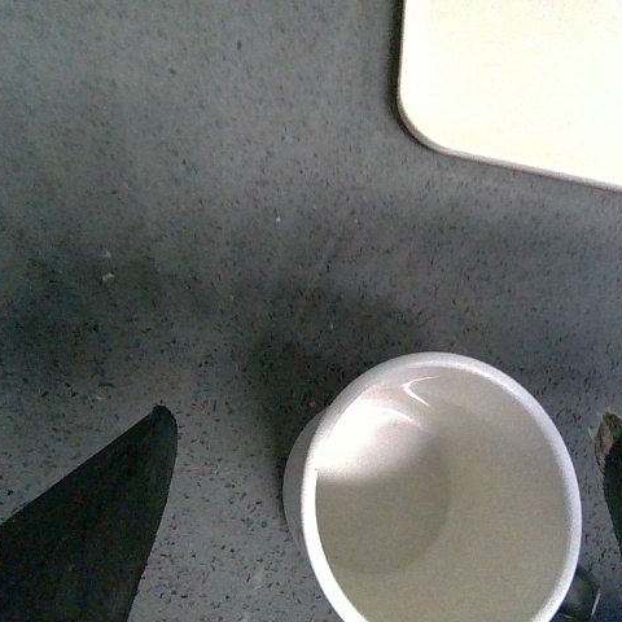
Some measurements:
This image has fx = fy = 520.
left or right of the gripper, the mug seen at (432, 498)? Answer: Right
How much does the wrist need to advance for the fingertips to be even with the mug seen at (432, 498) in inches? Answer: 3.6 inches
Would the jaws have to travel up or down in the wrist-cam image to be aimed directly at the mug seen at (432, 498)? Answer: Down
